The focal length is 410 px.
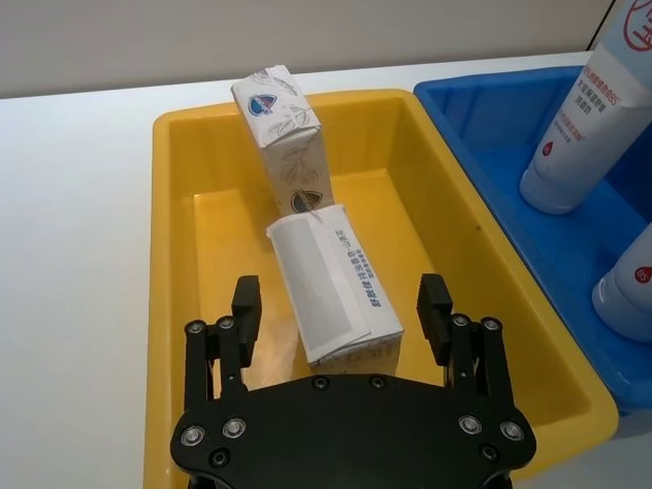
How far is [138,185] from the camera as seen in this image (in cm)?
32.6

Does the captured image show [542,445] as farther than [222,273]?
No

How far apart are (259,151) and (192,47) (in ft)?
0.720

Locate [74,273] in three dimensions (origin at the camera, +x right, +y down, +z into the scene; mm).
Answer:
(-172, 20, 275)

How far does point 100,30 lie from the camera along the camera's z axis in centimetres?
33.1

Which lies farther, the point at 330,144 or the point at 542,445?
the point at 330,144

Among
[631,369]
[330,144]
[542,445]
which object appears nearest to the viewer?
[542,445]

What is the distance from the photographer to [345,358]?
140 mm

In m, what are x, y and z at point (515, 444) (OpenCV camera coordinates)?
(0.047, 0.050, 0.100)

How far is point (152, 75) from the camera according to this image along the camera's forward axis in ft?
1.238

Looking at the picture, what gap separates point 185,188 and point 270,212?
0.066 m

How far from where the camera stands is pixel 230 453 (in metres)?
0.096

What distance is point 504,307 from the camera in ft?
0.695

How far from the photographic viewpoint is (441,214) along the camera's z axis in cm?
26.9

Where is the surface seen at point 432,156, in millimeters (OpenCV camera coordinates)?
(71, -58, 269)

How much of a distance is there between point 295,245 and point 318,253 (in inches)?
0.42

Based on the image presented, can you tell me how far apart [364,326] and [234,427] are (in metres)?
0.055

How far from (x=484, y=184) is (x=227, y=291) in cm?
17.9

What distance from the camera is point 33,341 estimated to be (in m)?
0.245

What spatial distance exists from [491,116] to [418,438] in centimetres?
31.5

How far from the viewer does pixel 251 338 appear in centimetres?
15.3

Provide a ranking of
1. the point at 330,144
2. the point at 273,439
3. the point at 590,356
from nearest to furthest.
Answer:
the point at 273,439 < the point at 590,356 < the point at 330,144

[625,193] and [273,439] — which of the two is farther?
[625,193]
